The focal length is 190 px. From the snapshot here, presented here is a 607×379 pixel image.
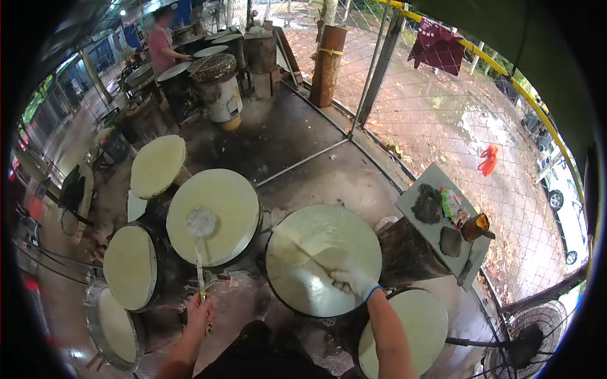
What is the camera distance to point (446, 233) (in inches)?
22.29

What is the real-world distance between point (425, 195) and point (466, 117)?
4557mm

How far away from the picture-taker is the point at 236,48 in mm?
1851

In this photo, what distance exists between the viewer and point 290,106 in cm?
220.0

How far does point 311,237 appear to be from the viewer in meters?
0.64

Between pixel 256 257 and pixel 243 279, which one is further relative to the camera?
pixel 243 279

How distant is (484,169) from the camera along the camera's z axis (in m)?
1.10

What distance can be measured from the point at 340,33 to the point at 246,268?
2278 mm

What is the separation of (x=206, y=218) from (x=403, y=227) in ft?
2.56

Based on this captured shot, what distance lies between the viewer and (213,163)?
1848mm

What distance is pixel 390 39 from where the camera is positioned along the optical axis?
124.7cm

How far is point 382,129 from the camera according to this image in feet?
7.37

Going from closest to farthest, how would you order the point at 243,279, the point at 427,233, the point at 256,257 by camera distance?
the point at 427,233 < the point at 256,257 < the point at 243,279

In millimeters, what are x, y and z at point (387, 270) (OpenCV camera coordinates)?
(457, 429, 943)

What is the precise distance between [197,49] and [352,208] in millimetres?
2808

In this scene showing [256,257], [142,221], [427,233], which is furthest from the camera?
[142,221]

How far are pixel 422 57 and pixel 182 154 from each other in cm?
189.8

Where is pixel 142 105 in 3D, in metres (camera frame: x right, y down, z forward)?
(-1.711, -0.921, 1.338)

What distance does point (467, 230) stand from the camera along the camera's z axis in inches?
22.10

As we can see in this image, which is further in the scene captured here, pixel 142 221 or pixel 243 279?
pixel 243 279

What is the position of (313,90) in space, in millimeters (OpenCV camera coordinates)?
(112, -1297, 2226)

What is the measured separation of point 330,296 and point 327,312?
0.178 feet
